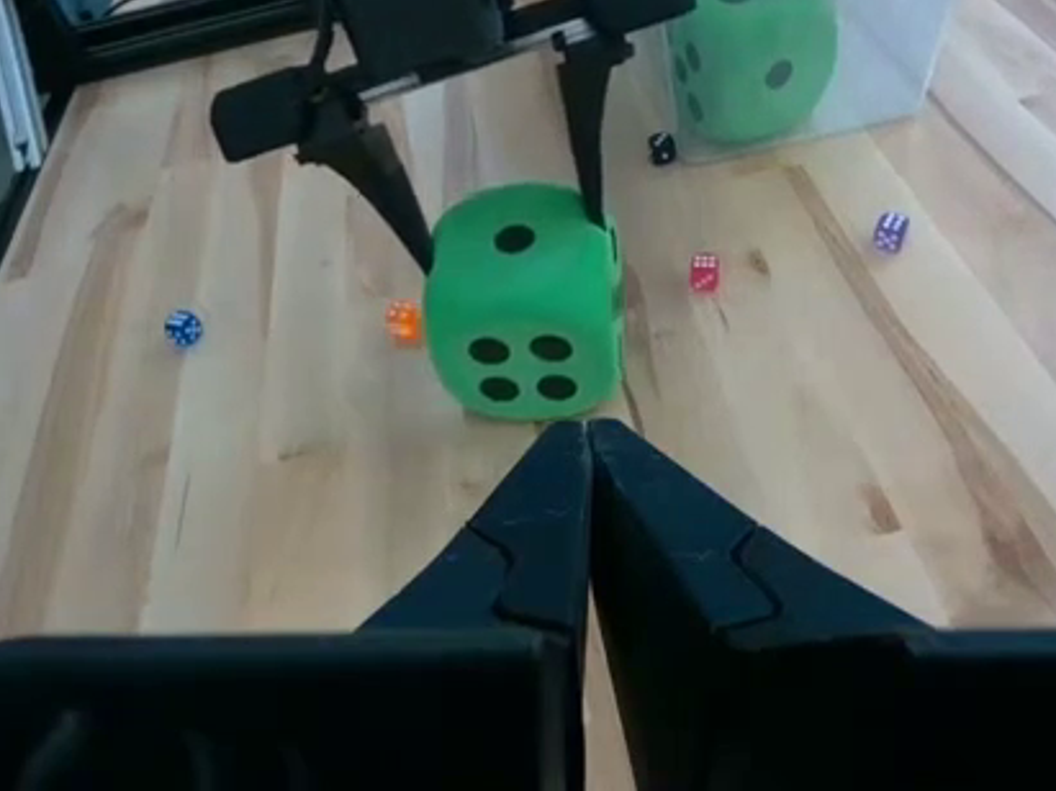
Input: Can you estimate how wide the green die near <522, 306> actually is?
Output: 0.078 metres
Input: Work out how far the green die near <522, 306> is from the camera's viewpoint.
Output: 0.330 metres
